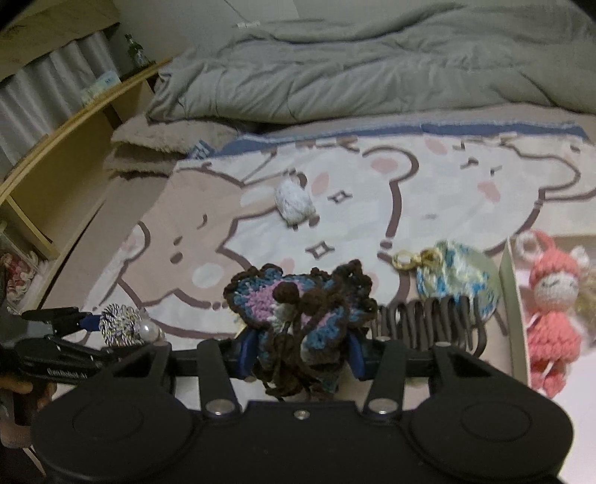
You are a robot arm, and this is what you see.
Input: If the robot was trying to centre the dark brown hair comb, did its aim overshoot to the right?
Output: no
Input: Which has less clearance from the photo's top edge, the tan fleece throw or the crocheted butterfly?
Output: the tan fleece throw
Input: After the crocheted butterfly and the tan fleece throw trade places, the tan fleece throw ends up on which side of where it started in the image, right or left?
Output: right
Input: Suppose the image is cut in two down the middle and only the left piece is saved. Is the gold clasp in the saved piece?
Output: no
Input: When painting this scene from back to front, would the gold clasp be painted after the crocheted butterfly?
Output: no
